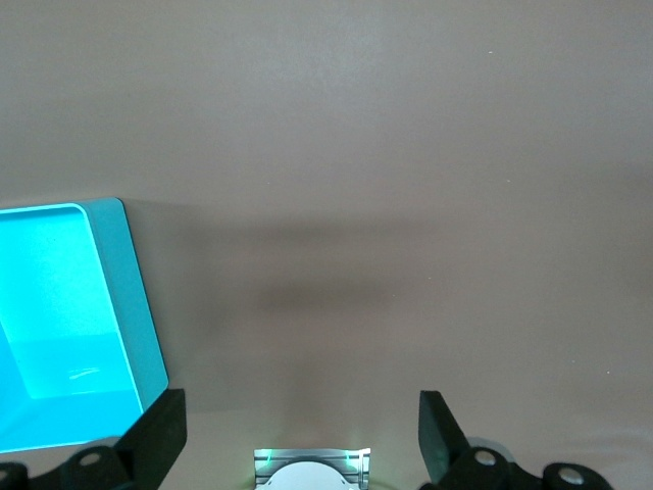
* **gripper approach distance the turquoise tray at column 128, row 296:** 0.353 m.
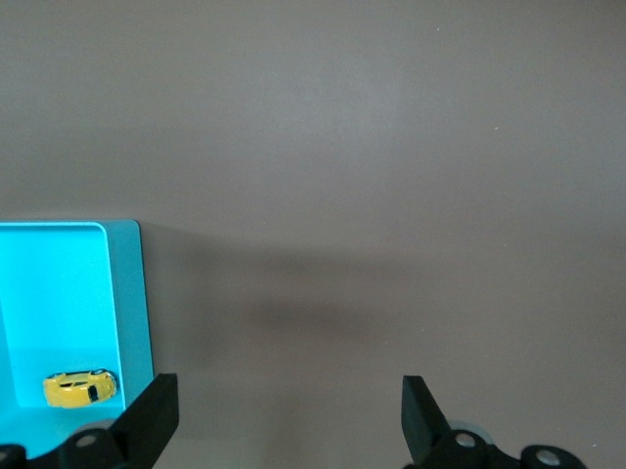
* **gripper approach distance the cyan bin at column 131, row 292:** 0.344 m.
